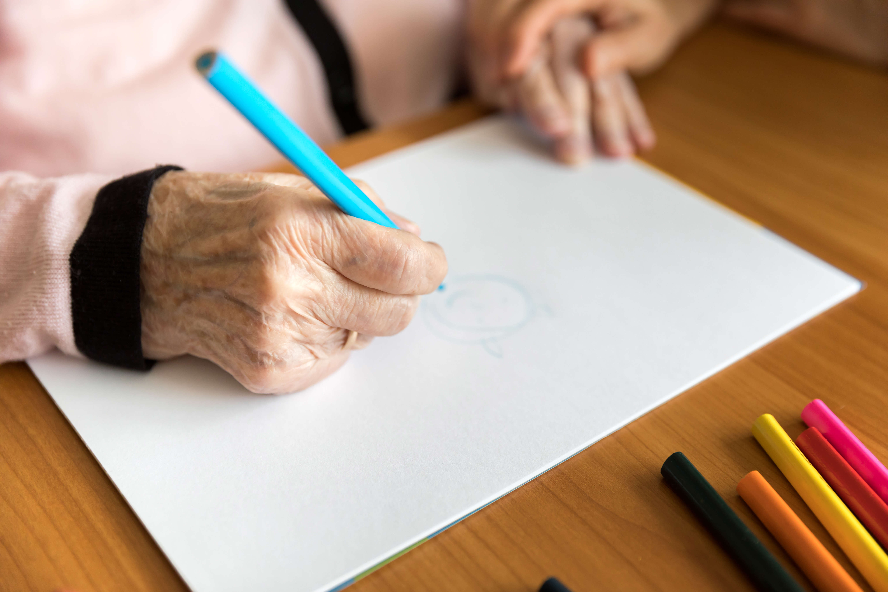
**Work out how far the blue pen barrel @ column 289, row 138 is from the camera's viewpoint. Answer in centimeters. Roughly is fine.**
32 centimeters, roughly.

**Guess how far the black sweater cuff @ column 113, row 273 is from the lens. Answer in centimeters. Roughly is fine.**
Around 37 centimeters.

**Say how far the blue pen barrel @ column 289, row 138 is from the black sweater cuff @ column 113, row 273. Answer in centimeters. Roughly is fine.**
They're about 10 centimeters apart.

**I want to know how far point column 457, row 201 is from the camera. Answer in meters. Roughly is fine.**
Its depth is about 0.49 meters.

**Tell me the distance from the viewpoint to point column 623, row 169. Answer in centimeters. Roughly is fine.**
About 53 centimeters from the camera.

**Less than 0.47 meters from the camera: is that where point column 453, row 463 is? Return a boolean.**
true

